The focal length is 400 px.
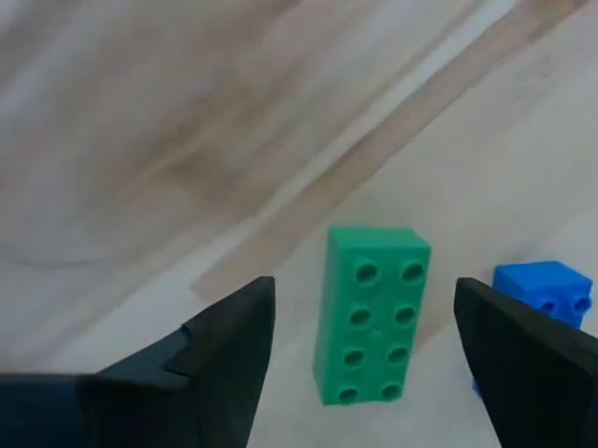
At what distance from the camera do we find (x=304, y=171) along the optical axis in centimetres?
13.6

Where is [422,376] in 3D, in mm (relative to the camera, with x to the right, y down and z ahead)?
(56, 69, 177)

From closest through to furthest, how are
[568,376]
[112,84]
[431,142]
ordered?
[568,376] → [112,84] → [431,142]

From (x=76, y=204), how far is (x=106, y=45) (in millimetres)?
48

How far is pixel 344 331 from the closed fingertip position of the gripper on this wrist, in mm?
28

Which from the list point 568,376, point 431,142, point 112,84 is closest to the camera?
point 568,376

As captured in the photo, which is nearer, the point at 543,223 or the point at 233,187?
the point at 233,187

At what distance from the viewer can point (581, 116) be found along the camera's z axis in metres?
0.14

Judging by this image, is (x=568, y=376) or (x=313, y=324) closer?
(x=568, y=376)

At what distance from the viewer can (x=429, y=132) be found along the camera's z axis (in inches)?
5.44

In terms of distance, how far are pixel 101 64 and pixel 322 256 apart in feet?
0.30

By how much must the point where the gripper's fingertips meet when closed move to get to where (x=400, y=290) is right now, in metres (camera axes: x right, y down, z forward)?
(0.013, 0.002, 0.021)

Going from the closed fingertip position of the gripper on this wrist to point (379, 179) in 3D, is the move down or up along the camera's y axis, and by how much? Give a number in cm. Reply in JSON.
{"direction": "up", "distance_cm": 3.6}

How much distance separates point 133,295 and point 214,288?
0.088 ft

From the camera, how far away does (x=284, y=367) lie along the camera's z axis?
163mm

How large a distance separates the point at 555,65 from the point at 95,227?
16.6 centimetres

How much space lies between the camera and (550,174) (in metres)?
0.15

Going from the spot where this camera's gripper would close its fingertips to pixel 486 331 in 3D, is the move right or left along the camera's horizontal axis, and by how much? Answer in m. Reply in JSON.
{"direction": "right", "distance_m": 0.021}

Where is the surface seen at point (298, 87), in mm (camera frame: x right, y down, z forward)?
(0, -43, 127)

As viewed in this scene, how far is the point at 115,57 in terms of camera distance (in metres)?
0.12

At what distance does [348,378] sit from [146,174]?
0.09m

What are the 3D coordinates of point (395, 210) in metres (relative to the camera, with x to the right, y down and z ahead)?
(0.036, -0.005, 0.147)

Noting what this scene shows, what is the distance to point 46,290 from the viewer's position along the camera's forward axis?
0.14 meters

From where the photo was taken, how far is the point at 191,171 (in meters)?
0.13

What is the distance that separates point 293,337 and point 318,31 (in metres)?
0.11

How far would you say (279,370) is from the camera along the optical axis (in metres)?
0.16
